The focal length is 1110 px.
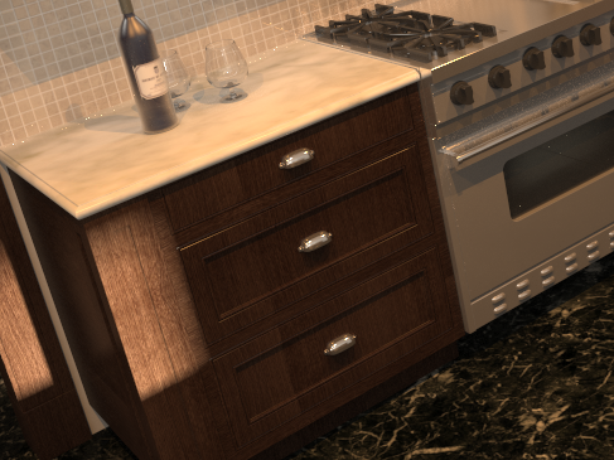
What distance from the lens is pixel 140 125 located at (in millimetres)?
2916

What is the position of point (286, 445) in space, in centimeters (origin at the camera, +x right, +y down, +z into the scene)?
(-5, 57, 304)

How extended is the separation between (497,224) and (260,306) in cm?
75

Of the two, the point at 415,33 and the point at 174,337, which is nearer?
the point at 174,337

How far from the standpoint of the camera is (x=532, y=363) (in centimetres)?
315

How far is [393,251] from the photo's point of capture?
9.80ft

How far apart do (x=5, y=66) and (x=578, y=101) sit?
1.55 metres

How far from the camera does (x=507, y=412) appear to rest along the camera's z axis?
2.98m

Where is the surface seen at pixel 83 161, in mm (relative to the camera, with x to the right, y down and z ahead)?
(-532, -167, 2753)

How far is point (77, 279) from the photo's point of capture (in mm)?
2823

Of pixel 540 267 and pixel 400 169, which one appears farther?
pixel 540 267

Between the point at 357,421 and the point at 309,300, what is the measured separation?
0.43 meters

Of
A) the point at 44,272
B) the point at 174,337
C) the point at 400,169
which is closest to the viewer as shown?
the point at 174,337

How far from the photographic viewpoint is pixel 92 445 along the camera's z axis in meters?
3.33

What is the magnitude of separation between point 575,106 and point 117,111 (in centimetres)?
127

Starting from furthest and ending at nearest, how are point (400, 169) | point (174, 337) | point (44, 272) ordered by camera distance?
point (44, 272)
point (400, 169)
point (174, 337)

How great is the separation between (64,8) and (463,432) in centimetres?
153

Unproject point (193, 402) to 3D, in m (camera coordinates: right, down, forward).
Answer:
(-0.27, 0.41, 2.78)

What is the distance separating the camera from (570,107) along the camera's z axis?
3.09 metres

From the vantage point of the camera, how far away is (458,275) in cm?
310

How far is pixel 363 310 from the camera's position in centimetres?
300

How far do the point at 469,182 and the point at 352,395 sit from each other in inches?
25.8

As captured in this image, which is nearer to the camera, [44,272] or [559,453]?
[559,453]
